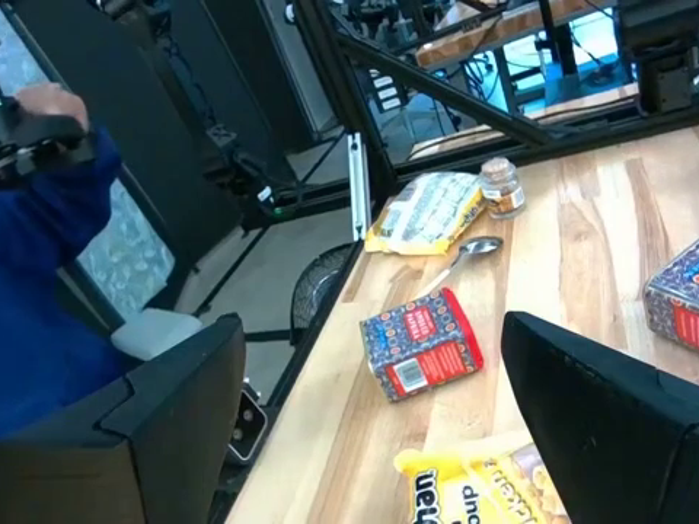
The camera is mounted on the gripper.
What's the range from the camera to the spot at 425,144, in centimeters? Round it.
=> 82 centimeters
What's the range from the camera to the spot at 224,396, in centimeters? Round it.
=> 9 centimeters
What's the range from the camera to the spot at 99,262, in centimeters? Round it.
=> 232 centimeters
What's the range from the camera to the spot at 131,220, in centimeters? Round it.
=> 267 centimeters
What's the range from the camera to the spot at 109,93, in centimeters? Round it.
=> 274 centimeters
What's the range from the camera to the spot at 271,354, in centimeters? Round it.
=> 202 centimeters
